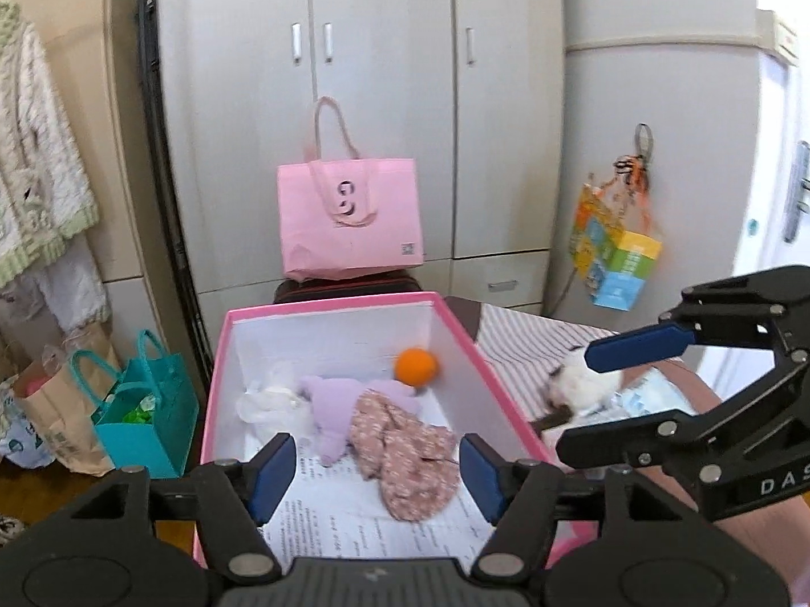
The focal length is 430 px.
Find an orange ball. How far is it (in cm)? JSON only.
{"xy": [416, 367], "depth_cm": 42.2}
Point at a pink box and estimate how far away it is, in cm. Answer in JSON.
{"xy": [335, 302], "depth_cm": 40.2}
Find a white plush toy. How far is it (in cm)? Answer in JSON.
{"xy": [588, 385], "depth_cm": 37.7}
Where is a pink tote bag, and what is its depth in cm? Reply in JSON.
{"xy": [349, 219], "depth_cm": 91.7}
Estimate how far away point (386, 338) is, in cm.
42.9
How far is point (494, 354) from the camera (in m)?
0.544
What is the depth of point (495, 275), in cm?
124.1
